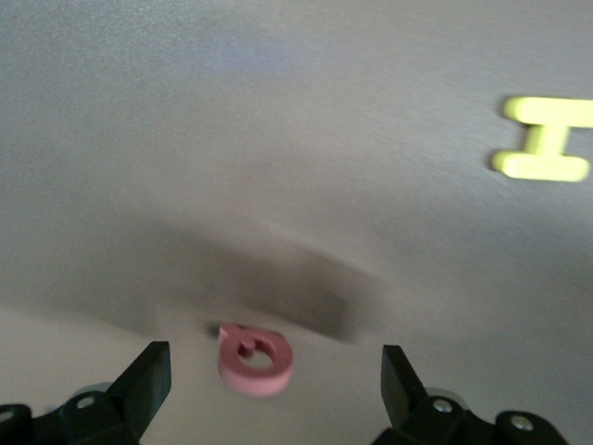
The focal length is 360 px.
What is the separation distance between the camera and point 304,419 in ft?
0.616

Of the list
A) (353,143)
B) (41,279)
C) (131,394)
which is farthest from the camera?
(41,279)

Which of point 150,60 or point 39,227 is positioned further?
point 39,227

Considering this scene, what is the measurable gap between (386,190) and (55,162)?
138 millimetres

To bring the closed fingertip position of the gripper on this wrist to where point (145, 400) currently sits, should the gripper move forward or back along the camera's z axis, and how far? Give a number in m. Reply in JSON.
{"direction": "back", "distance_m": 0.037}

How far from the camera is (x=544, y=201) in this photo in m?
0.150

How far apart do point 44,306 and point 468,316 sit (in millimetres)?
200

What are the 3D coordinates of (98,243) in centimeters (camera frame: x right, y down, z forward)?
(-8.9, 0.7, 15.8)

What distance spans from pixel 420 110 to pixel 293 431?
17.0 cm

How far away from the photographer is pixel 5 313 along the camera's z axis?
170mm

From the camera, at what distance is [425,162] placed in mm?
146

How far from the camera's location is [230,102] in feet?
0.458

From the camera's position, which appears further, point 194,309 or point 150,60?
point 194,309

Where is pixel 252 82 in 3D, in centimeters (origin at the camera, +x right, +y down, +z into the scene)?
(-1.8, -5.5, 13.7)

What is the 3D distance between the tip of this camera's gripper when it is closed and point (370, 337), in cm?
4.6

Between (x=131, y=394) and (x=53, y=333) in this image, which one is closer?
(x=131, y=394)

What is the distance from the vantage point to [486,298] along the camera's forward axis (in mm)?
164

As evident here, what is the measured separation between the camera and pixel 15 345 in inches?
6.91

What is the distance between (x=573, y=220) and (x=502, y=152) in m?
0.045

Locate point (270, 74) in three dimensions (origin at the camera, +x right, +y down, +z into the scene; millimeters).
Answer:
(-11, -58, 136)

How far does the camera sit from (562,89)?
5.34 inches

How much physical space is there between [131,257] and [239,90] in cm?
8.7

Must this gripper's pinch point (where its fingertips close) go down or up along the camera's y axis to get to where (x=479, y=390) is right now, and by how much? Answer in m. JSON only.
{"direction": "down", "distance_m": 0.021}

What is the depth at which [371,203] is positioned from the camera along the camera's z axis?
0.152 m

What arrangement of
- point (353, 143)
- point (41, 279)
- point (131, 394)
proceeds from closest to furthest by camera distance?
point (131, 394), point (353, 143), point (41, 279)

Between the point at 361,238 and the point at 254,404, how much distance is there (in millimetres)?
105

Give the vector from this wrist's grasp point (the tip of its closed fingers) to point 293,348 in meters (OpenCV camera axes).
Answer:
(0.007, -0.003, 0.010)
